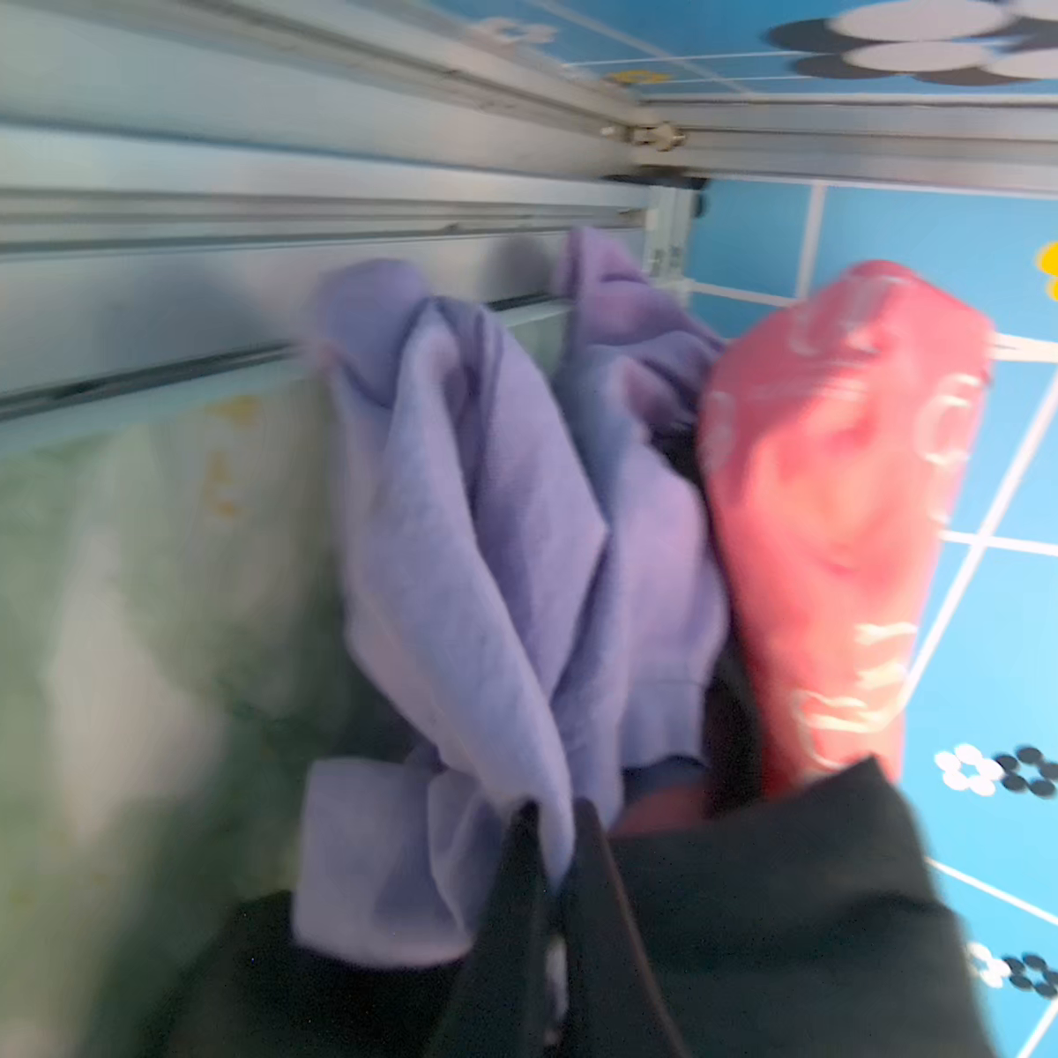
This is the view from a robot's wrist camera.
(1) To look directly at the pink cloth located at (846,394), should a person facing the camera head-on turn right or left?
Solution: left
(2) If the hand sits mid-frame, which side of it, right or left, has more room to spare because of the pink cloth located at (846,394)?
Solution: left
